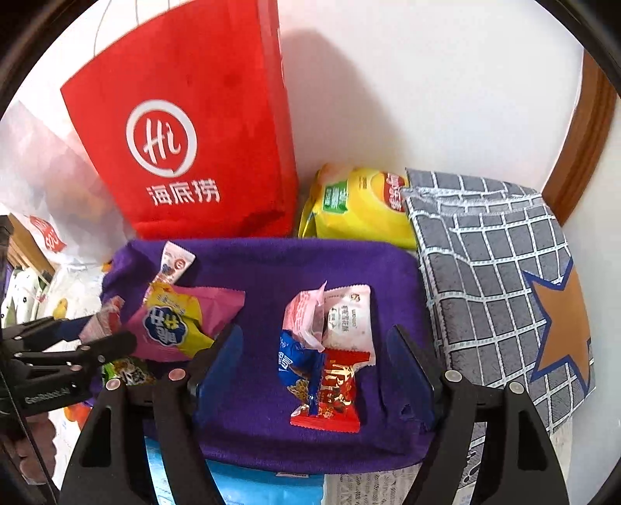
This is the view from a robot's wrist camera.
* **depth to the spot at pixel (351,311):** 8.3 in
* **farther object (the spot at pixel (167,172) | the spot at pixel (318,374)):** the spot at pixel (167,172)
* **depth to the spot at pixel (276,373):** 7.6 in
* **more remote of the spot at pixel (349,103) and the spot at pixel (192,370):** the spot at pixel (349,103)
